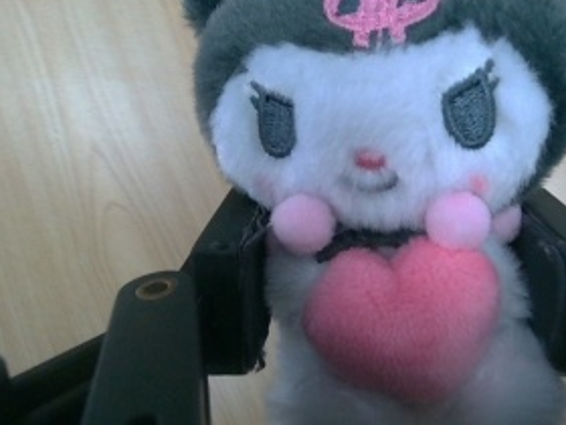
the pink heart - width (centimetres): 2.8
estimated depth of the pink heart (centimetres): 6.6
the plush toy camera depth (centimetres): 6.7
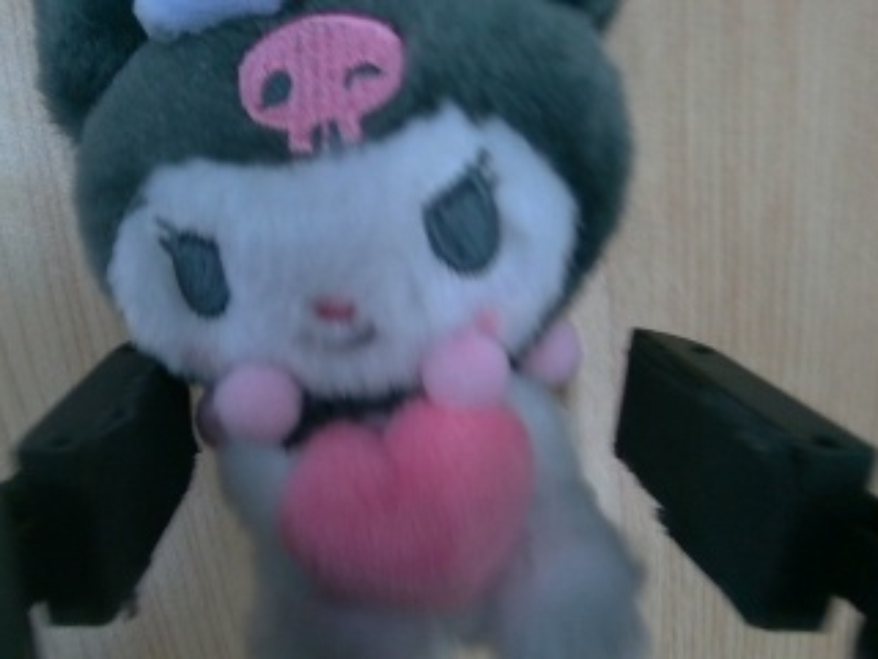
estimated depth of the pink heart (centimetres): 6.0
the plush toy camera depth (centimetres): 5.8
